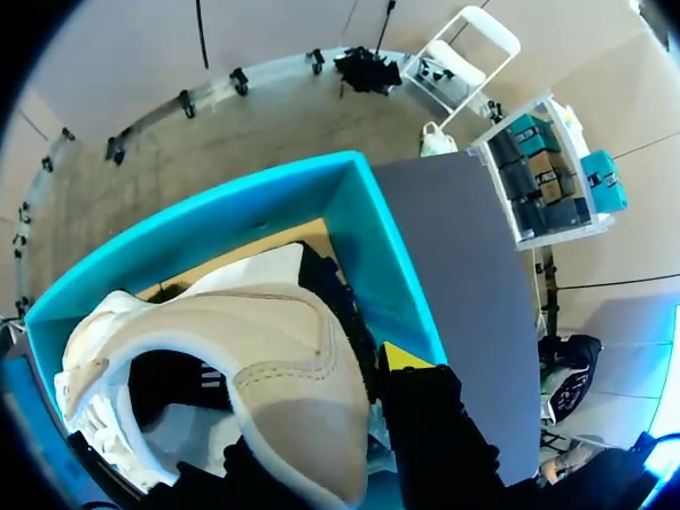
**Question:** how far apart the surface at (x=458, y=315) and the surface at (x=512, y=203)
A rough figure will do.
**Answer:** 53 inches

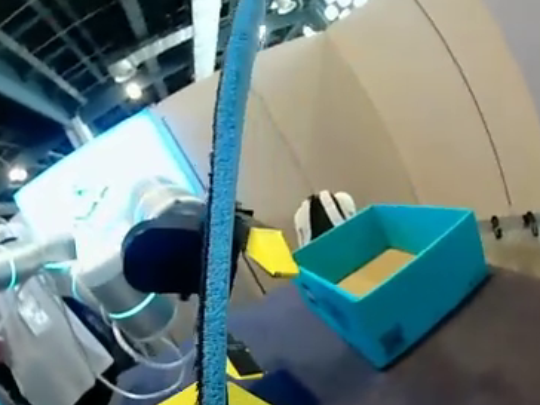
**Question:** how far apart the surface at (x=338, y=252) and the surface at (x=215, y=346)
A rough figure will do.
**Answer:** 30 inches

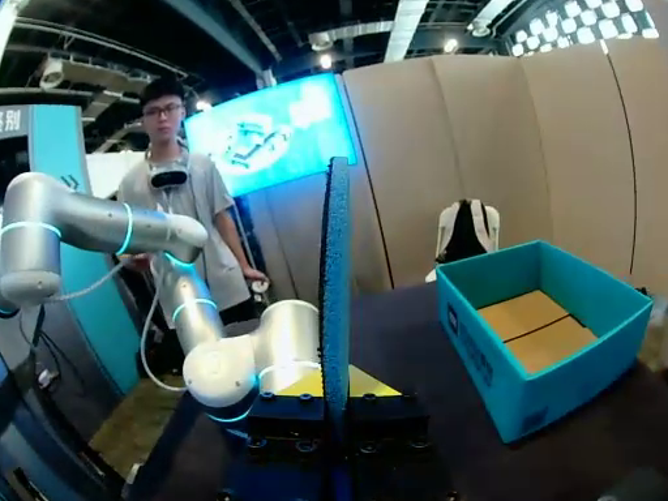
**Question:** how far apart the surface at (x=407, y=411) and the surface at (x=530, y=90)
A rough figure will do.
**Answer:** 94 inches

